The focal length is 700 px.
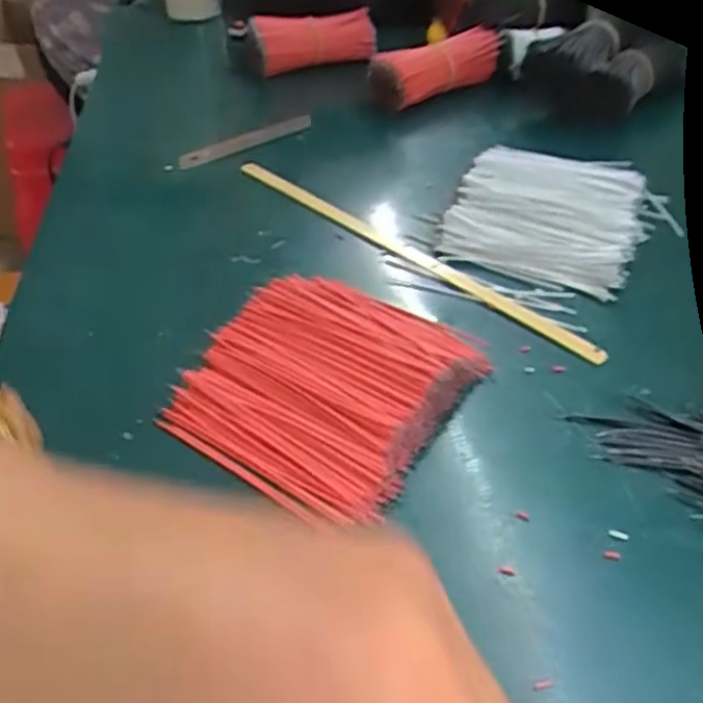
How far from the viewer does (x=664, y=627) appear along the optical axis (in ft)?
0.634

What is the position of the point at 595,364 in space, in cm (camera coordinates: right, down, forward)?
(9.6, 0.5, 27.5)

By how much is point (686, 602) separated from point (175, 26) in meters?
0.565

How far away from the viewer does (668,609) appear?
19.7 centimetres

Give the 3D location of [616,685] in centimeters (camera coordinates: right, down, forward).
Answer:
(6.8, 8.6, 18.1)

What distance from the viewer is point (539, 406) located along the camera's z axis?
257 millimetres

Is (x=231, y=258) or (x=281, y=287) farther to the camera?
(x=231, y=258)

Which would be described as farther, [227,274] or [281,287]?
[227,274]

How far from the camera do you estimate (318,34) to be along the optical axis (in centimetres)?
51.3

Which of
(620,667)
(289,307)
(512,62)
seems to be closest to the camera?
(620,667)

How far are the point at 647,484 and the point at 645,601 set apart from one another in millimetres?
44

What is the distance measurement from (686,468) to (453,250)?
14.3 cm

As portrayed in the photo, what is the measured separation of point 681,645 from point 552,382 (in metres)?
0.104

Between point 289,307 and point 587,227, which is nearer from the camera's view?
point 289,307

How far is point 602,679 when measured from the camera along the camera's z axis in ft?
0.597

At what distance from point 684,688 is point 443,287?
0.599ft

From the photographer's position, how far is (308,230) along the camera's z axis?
13.83 inches

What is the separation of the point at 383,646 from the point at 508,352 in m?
0.217

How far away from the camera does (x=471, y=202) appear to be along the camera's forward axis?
0.341 metres

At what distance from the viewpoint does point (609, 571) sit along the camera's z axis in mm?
205

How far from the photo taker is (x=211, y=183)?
400mm

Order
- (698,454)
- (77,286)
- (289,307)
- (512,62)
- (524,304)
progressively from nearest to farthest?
(698,454), (289,307), (524,304), (77,286), (512,62)

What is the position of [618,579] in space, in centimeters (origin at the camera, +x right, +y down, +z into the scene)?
(7.7, 6.6, 20.3)
